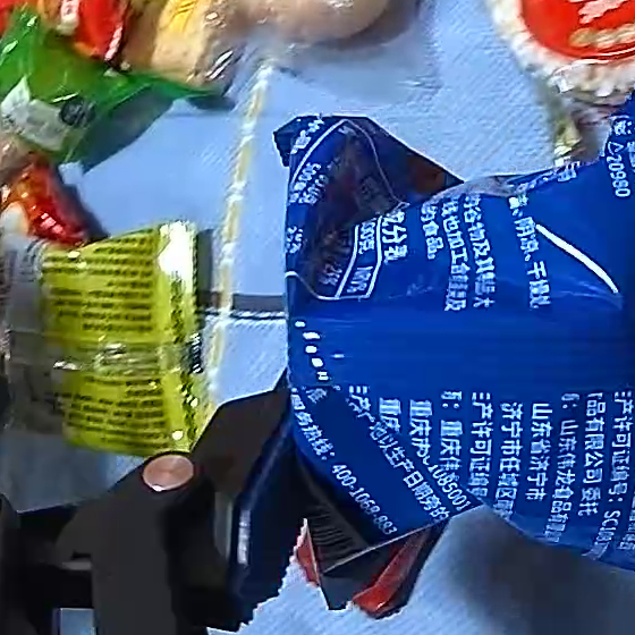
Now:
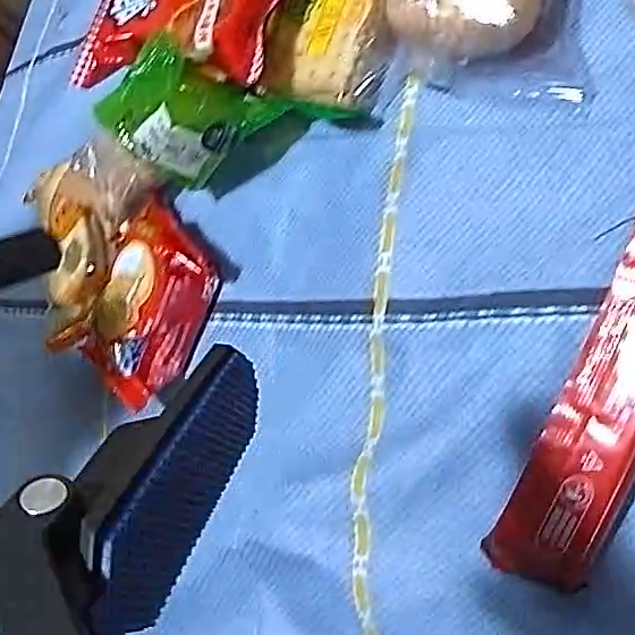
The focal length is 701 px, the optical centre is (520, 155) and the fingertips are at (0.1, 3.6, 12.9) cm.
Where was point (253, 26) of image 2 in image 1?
[117, 0]
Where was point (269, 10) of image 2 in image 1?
out of view
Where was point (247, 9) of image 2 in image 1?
out of view
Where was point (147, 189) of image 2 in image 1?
[23, 158]
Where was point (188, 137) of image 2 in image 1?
[47, 111]
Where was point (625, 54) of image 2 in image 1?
[474, 45]
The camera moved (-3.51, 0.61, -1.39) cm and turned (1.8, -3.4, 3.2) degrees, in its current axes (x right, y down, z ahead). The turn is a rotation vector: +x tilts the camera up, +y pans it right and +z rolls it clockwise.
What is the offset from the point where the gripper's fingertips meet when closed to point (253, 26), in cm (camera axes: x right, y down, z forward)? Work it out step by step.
Same point in image 1: (117, 0)
Lens distortion: too large to triangulate
Depth ≈ 23.9 cm
Right of the camera ≈ -9.7 cm
Down from the camera ≈ -4.7 cm
Offset = (right, down, depth) − fingertips = (-9.7, -4.7, 23.9) − (0.1, 3.6, 12.9) = (-9.8, -8.3, 11.0) cm
Would closing now pinch that exact spot? no
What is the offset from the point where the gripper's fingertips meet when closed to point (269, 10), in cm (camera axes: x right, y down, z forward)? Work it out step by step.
Same point in image 1: out of view, so can't triangulate
Depth ≈ 23.6 cm
Right of the camera ≈ -9.0 cm
Down from the camera ≈ -5.2 cm
Offset = (right, down, depth) − fingertips = (-9.0, -5.2, 23.6) − (0.1, 3.6, 12.9) = (-9.1, -8.8, 10.7) cm
Would closing now pinch that exact spot? no
